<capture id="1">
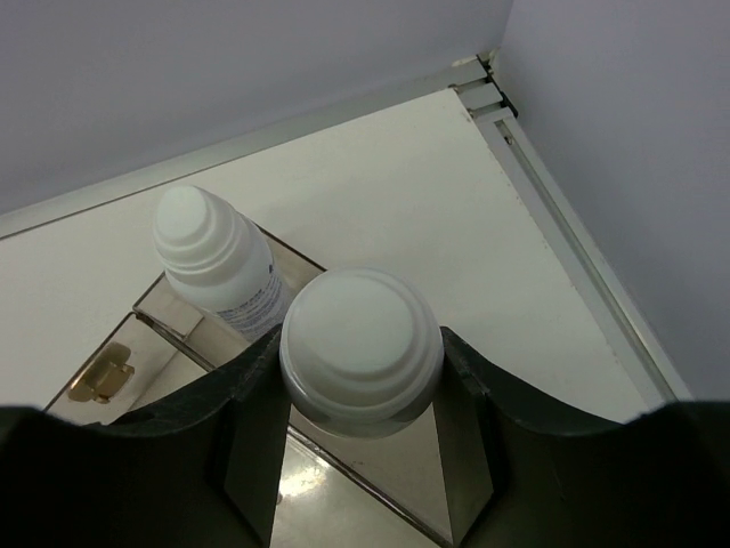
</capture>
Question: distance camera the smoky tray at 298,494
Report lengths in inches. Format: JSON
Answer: {"answer_in": 10.3}

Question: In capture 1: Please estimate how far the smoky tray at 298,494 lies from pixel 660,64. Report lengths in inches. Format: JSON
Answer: {"answer_in": 12.8}

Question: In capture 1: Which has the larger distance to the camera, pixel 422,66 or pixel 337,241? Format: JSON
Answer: {"answer": "pixel 422,66"}

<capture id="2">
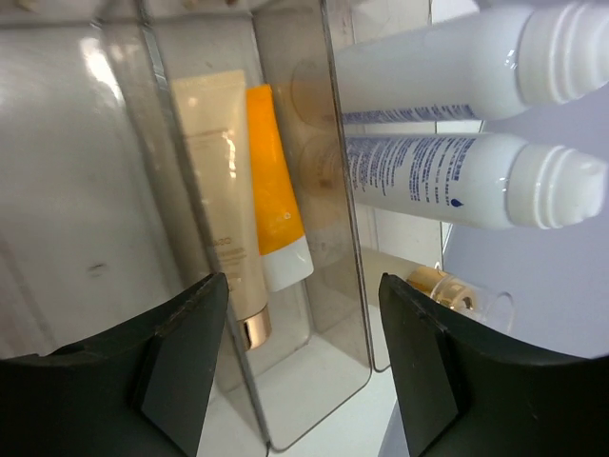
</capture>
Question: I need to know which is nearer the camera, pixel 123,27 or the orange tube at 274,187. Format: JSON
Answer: {"answer": "pixel 123,27"}

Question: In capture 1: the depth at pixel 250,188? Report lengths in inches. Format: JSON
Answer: {"answer_in": 13.5}

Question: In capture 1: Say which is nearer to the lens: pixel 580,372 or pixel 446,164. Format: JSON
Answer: {"answer": "pixel 580,372"}

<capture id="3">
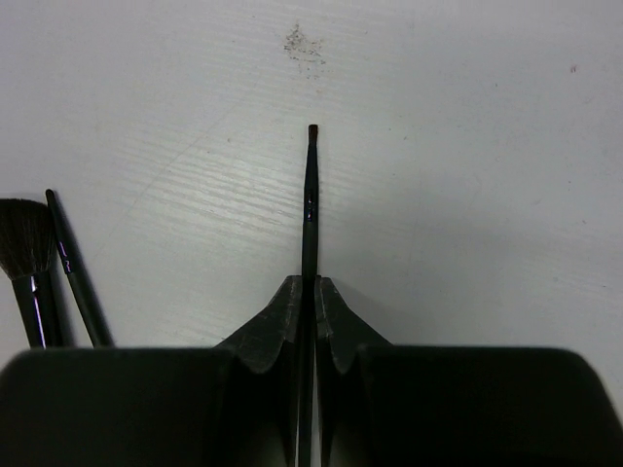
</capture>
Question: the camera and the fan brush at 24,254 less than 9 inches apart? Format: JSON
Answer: {"answer": true}

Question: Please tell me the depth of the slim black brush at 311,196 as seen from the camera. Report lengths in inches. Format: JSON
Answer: {"answer_in": 5.9}

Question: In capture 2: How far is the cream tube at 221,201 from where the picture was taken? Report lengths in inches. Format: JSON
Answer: {"answer_in": 7.1}

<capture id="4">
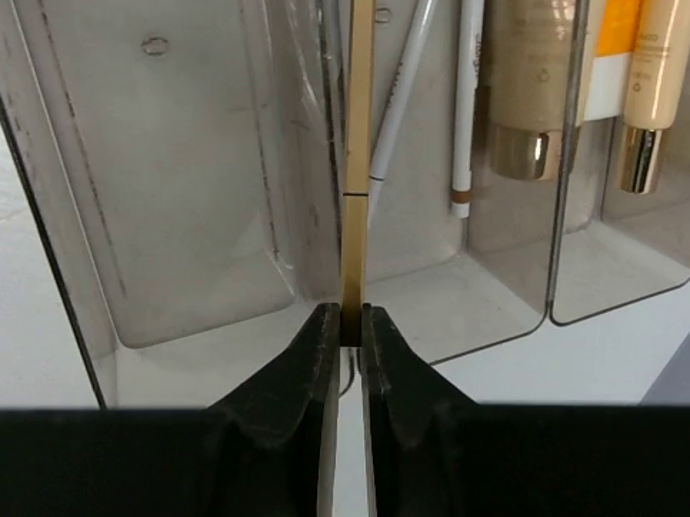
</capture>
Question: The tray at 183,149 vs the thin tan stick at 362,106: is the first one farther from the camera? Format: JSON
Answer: {"answer": true}

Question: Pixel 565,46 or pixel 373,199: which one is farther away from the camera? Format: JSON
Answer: {"answer": "pixel 373,199"}

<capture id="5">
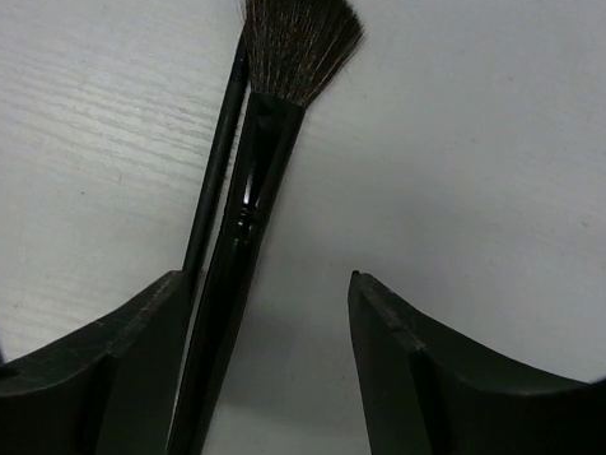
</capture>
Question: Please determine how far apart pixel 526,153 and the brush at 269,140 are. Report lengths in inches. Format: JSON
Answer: {"answer_in": 3.5}

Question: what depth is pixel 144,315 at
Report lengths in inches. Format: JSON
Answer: {"answer_in": 4.1}

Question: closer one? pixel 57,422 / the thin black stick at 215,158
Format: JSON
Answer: {"answer": "pixel 57,422"}

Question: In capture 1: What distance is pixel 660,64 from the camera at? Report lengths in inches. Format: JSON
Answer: {"answer_in": 10.1}

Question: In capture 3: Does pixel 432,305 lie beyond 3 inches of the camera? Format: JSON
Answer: {"answer": true}

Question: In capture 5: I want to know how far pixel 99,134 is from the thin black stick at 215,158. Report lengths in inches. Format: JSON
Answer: {"answer_in": 1.5}

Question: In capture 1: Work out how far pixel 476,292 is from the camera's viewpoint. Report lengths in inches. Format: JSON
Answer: {"answer_in": 12.0}

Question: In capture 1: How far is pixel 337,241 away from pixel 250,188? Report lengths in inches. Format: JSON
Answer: {"answer_in": 3.2}

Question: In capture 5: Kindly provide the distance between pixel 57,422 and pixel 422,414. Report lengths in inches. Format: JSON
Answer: {"answer_in": 2.0}

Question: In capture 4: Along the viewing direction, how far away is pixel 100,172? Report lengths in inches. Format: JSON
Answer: {"answer_in": 7.4}

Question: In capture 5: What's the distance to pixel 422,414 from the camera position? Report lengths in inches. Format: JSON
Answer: {"answer_in": 3.0}

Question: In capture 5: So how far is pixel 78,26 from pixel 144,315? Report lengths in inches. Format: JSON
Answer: {"answer_in": 4.1}

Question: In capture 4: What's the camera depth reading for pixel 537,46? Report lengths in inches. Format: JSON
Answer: {"answer_in": 7.4}

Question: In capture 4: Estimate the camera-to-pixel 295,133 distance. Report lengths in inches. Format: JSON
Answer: {"answer_in": 8.2}

